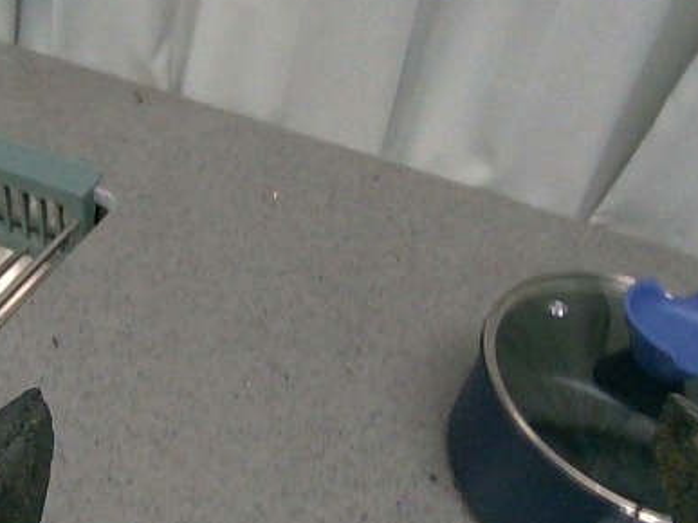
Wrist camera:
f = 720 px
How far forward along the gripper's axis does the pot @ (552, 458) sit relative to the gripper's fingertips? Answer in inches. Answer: approx. 6.4 in
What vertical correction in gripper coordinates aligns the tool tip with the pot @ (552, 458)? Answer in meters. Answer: down by 0.163 m
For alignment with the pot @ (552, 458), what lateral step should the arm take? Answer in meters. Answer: right by 0.113 m
